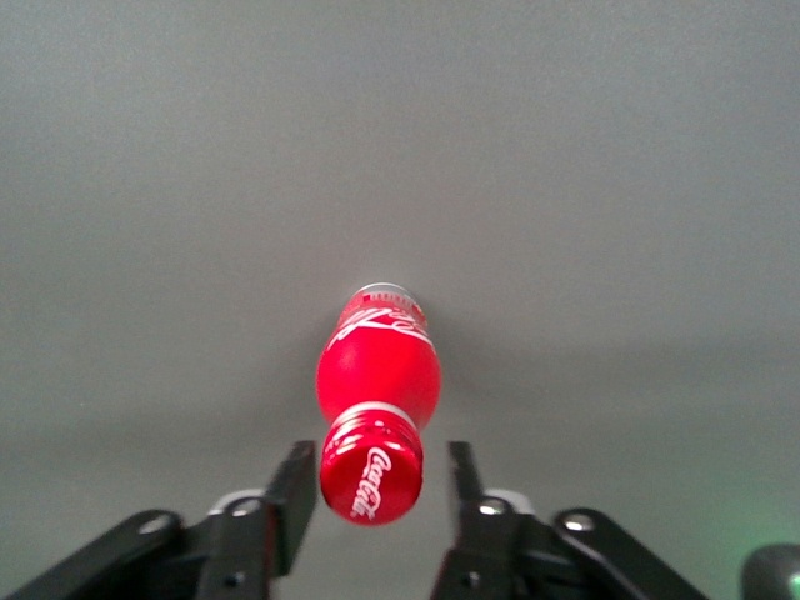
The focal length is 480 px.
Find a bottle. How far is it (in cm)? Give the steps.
Pixel: (379, 375)
Endpoints: (319, 403), (436, 403)
Span in pixels = 436 - 319 = 117 px
Actual span ≈ 4.4 cm
Depth = focal length · actual span / span in pixels = 480 · 4.4 / 117 = 18.1 cm
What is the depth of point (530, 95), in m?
0.287
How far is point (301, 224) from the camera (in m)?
0.293
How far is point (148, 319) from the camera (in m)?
0.300
